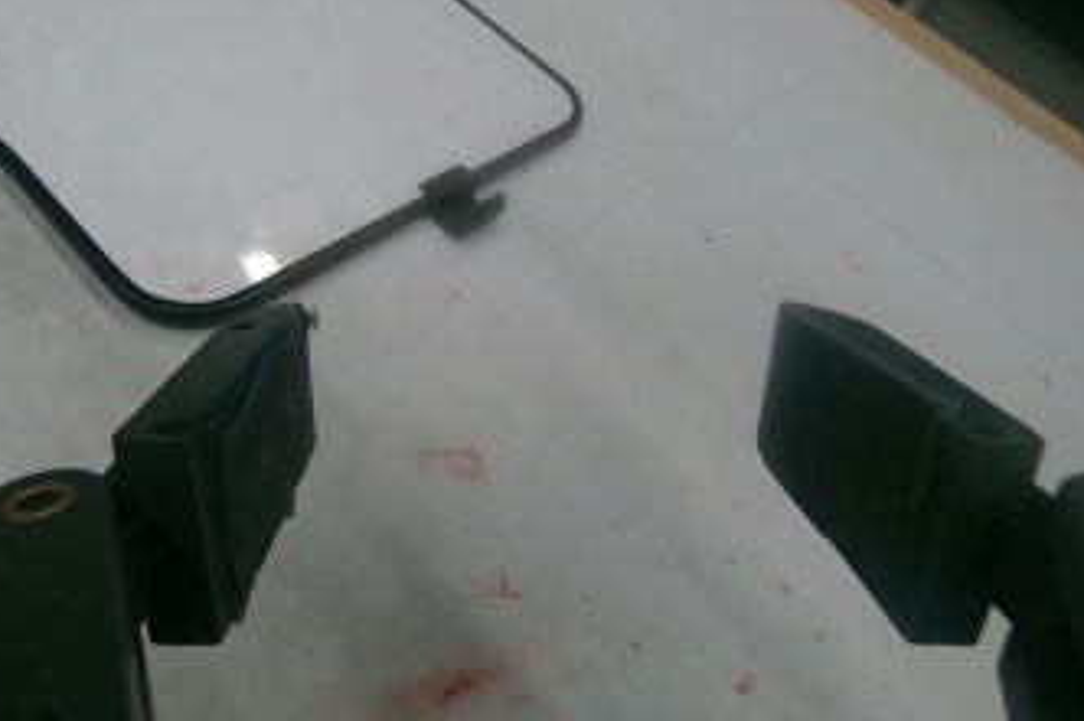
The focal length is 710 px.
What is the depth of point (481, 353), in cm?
17.4
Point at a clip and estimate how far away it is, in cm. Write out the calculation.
Location: (465, 200)
Edge pixels: (444, 170), (477, 227)
Size in the image = √((477 − 444)² + (227 − 170)²) = 66 px
True size ≈ 1.8 cm
Distance = focal length × true size ÷ size in the image = 710 × 1.8 ÷ 66 = 19.4 cm
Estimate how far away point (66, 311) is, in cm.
14.9
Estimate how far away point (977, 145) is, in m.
0.316
